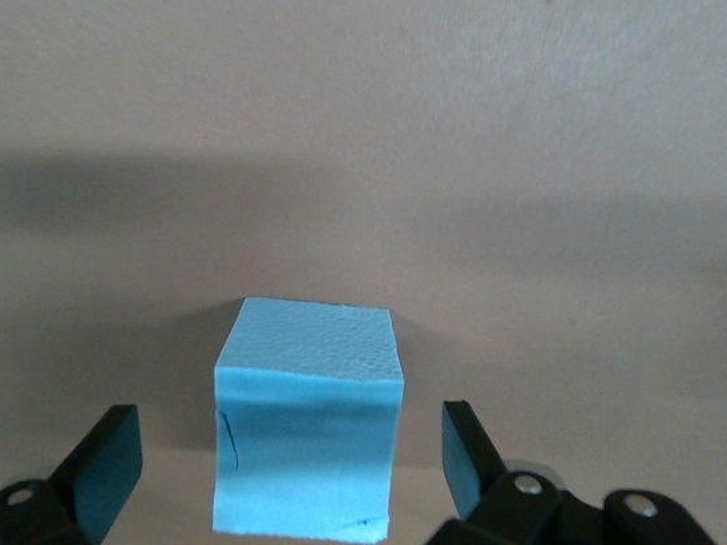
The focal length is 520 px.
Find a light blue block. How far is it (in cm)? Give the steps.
Location: (306, 372)
Edges: (217, 413), (396, 426)
Apparent size = √((396 − 217)² + (426 − 413)²) = 179 px
Actual size ≈ 5.2 cm
Distance from the camera = focal length × actual size ÷ apparent size = 520 × 5.2 ÷ 179 = 15.1 cm
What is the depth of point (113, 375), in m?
0.21
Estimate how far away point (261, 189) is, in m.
0.20
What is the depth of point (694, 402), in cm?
21.7
